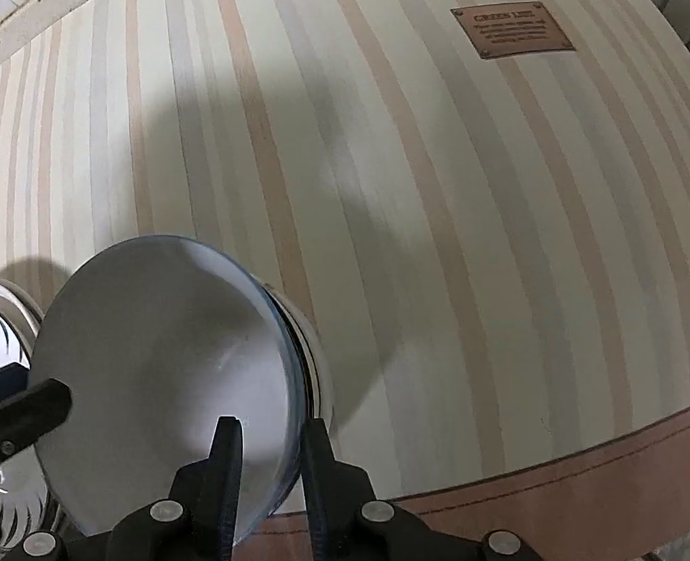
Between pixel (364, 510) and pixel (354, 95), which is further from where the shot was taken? pixel (354, 95)
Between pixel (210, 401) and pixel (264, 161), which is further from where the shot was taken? pixel (264, 161)
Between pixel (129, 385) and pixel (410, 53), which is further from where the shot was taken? pixel (410, 53)
